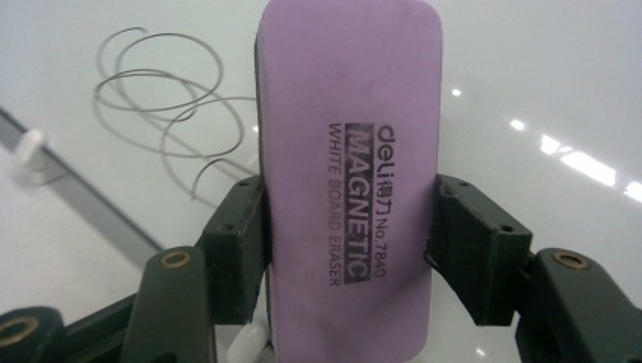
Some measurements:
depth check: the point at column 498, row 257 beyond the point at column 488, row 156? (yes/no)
no
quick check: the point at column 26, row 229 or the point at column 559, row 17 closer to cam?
The point at column 559, row 17 is nearer the lens.
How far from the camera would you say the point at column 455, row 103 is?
Its depth is about 0.13 metres.
